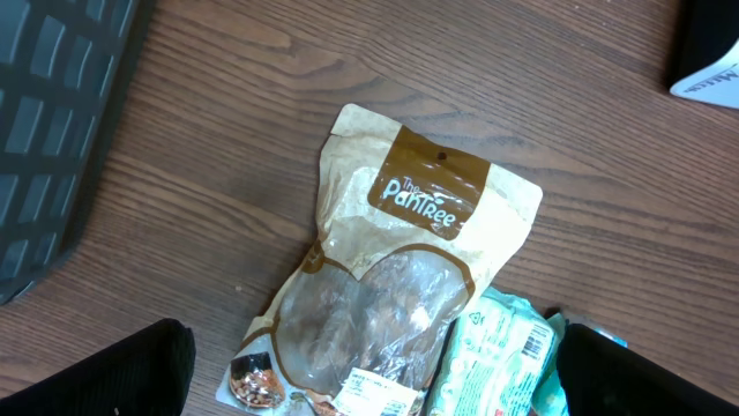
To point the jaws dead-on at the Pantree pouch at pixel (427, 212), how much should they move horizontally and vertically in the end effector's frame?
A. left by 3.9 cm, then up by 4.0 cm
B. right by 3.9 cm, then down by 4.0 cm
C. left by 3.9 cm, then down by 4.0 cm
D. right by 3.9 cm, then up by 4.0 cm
B. right by 3.9 cm, then down by 4.0 cm
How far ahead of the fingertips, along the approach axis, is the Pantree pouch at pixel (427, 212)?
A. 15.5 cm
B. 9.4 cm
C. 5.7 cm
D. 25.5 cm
A. 15.5 cm
